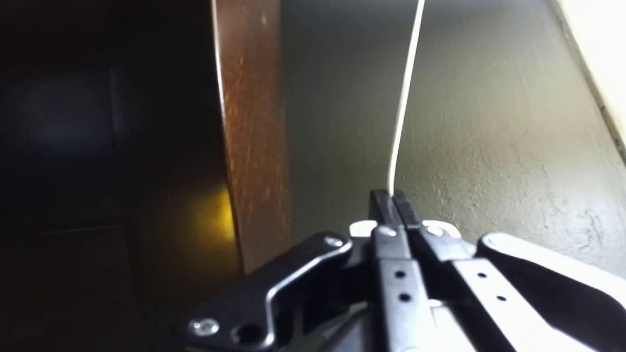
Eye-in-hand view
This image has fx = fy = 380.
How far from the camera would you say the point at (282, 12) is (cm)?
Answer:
53.1
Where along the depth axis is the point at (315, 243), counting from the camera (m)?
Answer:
0.118
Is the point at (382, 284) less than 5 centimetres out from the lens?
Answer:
no
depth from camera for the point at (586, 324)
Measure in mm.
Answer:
99
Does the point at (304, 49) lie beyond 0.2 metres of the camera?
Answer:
yes
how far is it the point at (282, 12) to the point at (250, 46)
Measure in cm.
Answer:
36.3
